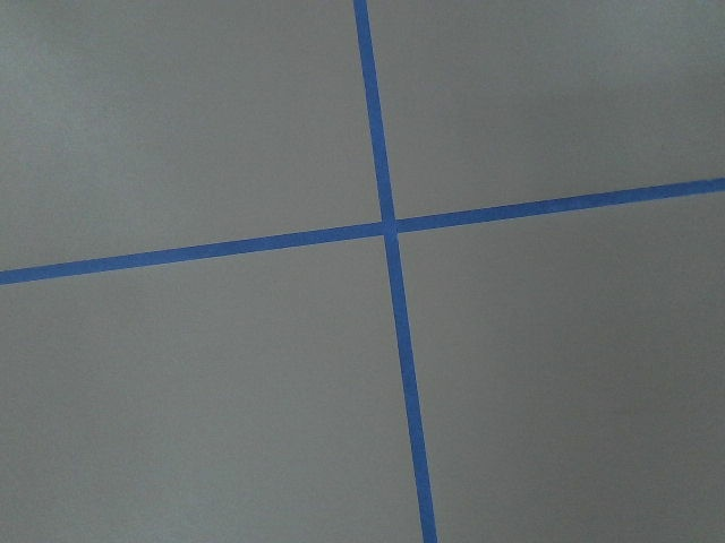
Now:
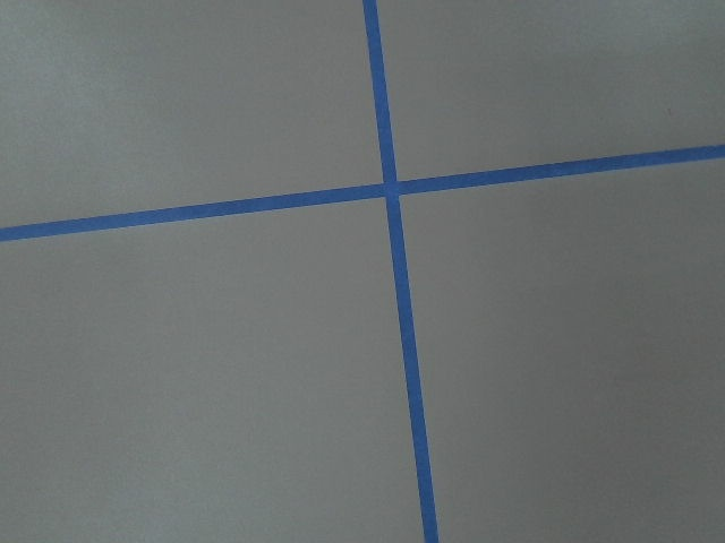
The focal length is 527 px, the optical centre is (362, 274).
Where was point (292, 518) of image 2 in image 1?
out of view
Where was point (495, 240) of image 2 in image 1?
[493, 276]
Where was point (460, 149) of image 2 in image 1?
[457, 187]
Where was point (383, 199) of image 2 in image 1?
[381, 237]
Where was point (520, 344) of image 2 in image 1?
[520, 379]
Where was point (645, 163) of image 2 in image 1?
[639, 198]
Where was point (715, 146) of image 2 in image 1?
[708, 180]
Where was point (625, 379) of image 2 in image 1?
[625, 413]
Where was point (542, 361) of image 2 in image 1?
[541, 396]
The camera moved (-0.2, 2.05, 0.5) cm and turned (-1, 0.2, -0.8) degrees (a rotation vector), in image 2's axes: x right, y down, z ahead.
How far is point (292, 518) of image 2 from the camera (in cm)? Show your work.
Same point in image 1: out of view, so can't triangulate
Depth by eye ≈ 37.6 cm
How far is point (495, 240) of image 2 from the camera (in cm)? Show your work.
Same point in image 1: (493, 276)
Lens distortion: small
With the camera's turn undone = (493, 276) rotated by (1, -0.2, 0.8) degrees = (491, 269)
Parallax in y = 269 − 240 = 29 px
Pixels from centre = 269 − 274 = -5 px
Depth = (focal length × move down − pixels from centre × move ahead) ÷ parallax = (527 × 2.05 − (-5) × 0.5) ÷ 29 = (1080.35 − (-2.5)) ÷ 29 = 1082.85 ÷ 29 = 37.3 cm
